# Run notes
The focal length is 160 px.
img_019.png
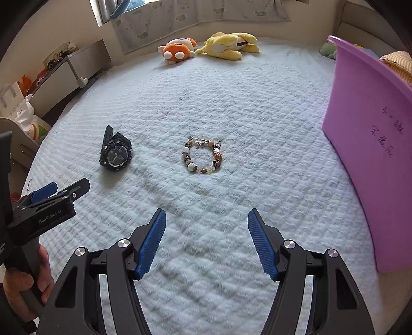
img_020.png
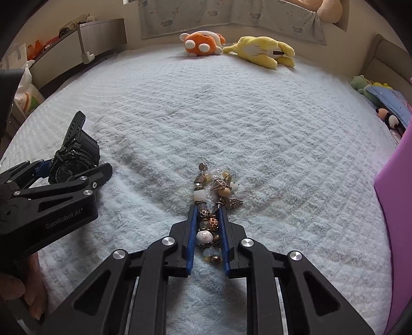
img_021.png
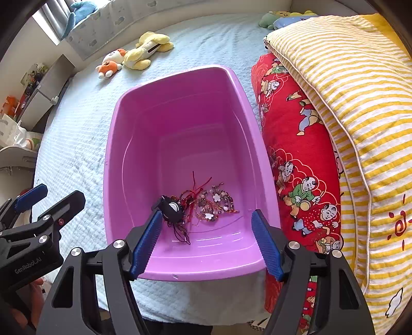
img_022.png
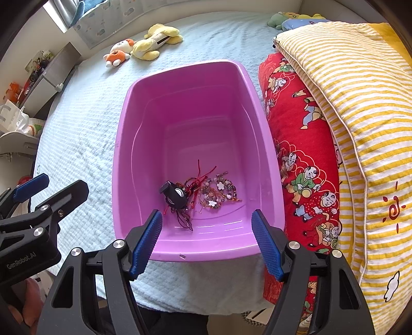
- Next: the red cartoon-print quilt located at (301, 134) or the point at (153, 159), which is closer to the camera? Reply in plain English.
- The nearer to the camera, of the red cartoon-print quilt located at (301, 134) and the point at (153, 159), is the red cartoon-print quilt located at (301, 134).
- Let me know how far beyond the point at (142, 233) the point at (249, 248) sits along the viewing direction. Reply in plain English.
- The depth of the point at (249, 248) minus the depth of the point at (142, 233) comes out to 9.4 cm.
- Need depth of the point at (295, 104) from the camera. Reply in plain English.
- The distance between the lens and the point at (295, 104) is 22.4 cm.
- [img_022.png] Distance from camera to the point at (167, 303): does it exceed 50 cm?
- no
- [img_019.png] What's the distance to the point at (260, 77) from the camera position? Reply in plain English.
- Along the camera's viewing axis, the point at (260, 77) is 35.7 cm out.
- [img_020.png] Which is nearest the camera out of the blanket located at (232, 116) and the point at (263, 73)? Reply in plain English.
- Of the blanket located at (232, 116) and the point at (263, 73), the camera is closer to the blanket located at (232, 116).
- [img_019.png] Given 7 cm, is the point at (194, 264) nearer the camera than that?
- no
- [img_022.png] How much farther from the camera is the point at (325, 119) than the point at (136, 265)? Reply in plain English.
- Along the depth axis, the point at (325, 119) lies beyond the point at (136, 265) by 11.4 cm.
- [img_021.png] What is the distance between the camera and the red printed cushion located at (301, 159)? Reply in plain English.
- Relative to the camera, the red printed cushion located at (301, 159) sits at a depth of 19.1 cm.
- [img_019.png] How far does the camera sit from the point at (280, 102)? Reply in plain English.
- The camera sees the point at (280, 102) at a depth of 29.1 cm.
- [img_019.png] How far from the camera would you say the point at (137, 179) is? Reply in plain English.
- Along the camera's viewing axis, the point at (137, 179) is 22.9 cm out.
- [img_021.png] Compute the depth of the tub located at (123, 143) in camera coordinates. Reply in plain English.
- Relative to the camera, the tub located at (123, 143) sits at a depth of 28.0 cm.
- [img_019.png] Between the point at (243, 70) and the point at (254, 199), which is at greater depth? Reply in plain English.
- As for the point at (243, 70) and the point at (254, 199), the farther away is the point at (243, 70).
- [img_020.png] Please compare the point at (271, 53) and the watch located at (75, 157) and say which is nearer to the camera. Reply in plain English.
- In the depth comparison of the point at (271, 53) and the watch located at (75, 157), the closer one is the watch located at (75, 157).
